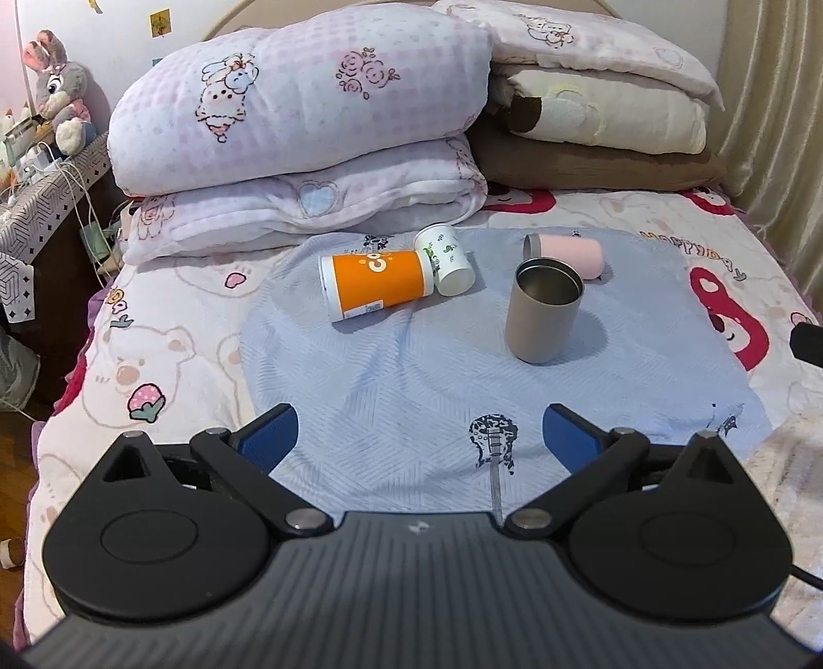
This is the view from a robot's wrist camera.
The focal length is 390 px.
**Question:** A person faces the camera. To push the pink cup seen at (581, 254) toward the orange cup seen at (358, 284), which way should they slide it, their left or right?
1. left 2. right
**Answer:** 2

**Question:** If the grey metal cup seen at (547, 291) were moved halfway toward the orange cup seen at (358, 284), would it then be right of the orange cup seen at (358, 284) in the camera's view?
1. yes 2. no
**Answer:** 1

